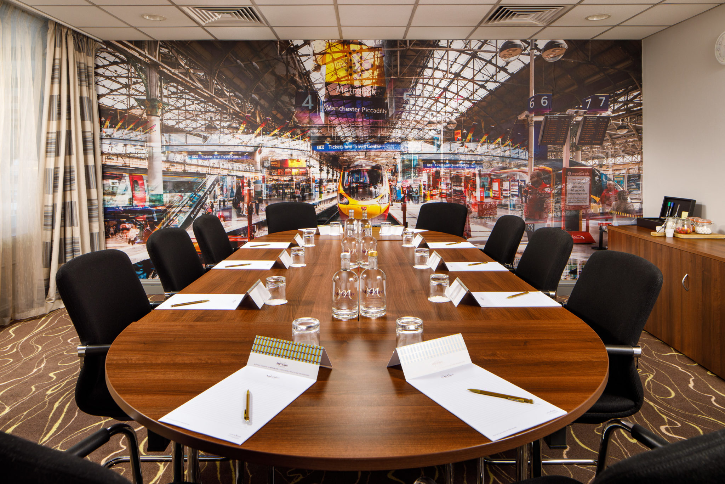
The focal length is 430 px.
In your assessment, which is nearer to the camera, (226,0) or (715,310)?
(715,310)

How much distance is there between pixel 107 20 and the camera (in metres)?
4.40

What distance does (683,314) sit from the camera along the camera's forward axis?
3379 mm

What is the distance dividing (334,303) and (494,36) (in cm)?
450

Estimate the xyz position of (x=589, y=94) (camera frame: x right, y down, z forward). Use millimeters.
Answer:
(2779, -1809, 5320)

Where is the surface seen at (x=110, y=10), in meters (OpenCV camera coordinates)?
(-2.39, -2.20, 4.12)

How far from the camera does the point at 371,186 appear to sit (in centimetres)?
568

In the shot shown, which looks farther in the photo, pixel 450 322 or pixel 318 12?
pixel 318 12

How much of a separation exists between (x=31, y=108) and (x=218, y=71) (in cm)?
197

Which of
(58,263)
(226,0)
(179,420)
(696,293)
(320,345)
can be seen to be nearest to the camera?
(179,420)

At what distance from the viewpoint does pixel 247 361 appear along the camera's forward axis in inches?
50.4

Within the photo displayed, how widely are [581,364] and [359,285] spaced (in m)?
0.90

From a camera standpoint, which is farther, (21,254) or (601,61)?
(601,61)

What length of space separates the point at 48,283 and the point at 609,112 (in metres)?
6.73

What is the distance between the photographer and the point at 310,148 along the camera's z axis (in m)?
5.52

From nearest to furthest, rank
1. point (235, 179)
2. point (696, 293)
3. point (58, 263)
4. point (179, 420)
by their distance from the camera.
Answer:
point (179, 420), point (696, 293), point (58, 263), point (235, 179)

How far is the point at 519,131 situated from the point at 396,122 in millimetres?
1531

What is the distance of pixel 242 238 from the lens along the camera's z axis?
5594 mm

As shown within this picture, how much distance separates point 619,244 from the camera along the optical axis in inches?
173

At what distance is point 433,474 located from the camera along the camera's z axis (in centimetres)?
212

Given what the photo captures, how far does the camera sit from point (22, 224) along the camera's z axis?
4312 mm

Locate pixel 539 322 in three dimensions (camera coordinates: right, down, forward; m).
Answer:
(0.67, 0.30, 1.64)

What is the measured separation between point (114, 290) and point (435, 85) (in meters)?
4.52
